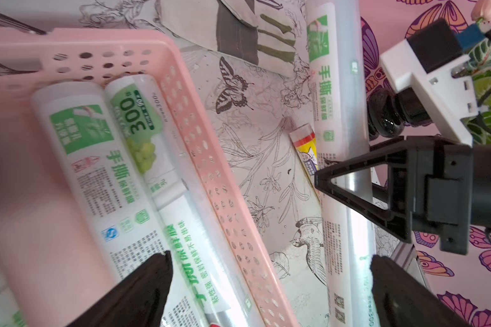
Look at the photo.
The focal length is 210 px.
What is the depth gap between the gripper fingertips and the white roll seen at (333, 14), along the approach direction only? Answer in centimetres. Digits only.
14.3

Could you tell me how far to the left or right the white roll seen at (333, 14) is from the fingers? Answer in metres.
right 0.051

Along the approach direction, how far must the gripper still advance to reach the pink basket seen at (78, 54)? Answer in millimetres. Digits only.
110

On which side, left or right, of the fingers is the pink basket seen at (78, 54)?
left

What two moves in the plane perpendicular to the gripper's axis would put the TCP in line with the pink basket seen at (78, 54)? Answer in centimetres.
left 14.6 and up 7.4

